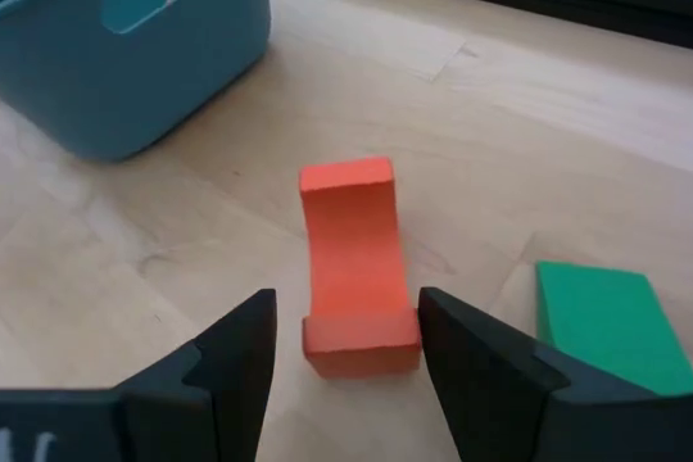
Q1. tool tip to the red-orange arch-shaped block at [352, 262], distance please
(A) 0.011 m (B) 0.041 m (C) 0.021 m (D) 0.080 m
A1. C

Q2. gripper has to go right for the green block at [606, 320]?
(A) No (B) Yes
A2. B

